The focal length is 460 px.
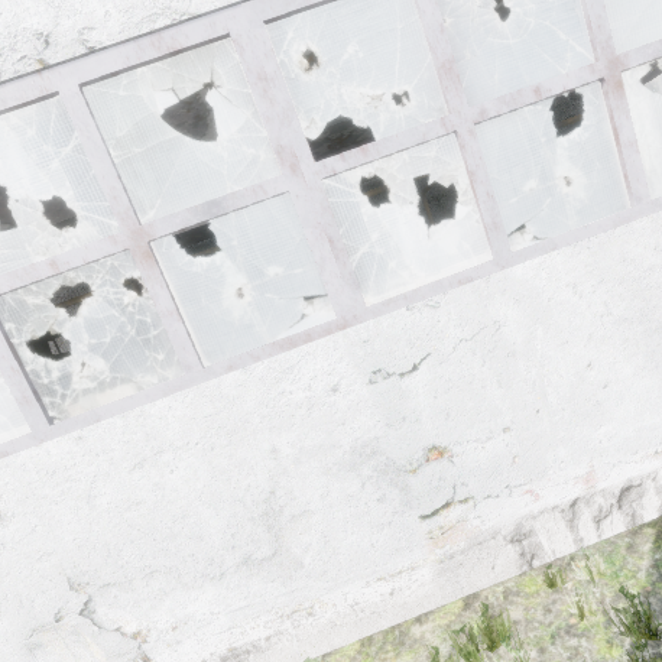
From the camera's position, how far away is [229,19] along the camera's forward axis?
3.66m

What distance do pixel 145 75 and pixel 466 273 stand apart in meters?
6.39

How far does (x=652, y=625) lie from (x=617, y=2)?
44.7 ft

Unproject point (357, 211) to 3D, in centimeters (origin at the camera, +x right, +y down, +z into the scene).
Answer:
(132, -537, 2169)

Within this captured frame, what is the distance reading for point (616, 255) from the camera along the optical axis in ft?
12.5

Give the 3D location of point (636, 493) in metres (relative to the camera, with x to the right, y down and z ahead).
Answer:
(2.85, 1.52, 3.99)

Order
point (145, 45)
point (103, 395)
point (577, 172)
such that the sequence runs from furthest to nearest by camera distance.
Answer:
point (577, 172) > point (103, 395) > point (145, 45)

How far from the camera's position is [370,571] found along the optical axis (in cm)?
397

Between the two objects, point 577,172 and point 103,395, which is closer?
point 103,395

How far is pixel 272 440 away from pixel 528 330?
2.36 m

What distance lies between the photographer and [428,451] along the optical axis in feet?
12.8

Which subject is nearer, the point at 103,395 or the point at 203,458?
the point at 203,458

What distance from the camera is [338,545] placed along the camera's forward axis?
3947mm

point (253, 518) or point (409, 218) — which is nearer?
point (253, 518)

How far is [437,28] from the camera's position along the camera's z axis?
3.69 metres

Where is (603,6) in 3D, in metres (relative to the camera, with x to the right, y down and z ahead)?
(2.17, -2.55, 3.71)

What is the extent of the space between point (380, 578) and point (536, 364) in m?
2.36

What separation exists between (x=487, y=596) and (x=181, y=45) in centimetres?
513

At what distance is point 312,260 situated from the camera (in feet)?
71.5

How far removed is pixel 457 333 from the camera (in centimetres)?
383

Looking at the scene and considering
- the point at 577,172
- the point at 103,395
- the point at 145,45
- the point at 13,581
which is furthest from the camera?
the point at 577,172

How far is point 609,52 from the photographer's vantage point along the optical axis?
373cm

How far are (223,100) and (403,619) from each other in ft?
29.7
